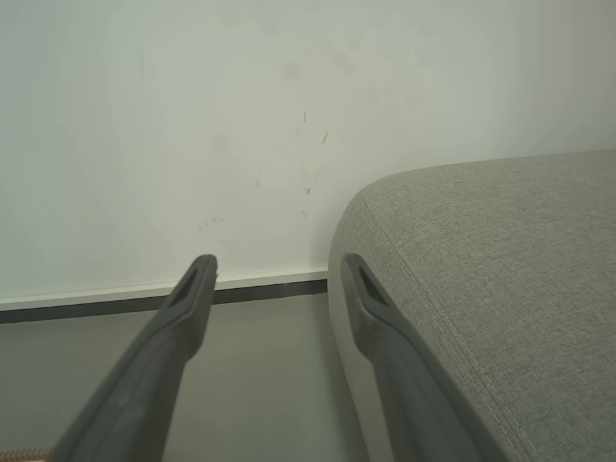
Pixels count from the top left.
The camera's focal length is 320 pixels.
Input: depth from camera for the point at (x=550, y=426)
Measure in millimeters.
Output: Approximately 154 mm.
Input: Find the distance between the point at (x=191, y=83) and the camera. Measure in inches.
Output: Around 18.0 in.
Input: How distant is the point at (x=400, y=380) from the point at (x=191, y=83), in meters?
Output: 0.501 m or so.
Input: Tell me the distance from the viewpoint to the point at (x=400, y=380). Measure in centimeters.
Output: Roughly 6.5 cm from the viewpoint.
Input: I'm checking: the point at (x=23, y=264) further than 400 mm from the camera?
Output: Yes.
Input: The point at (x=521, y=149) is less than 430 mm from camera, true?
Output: No.
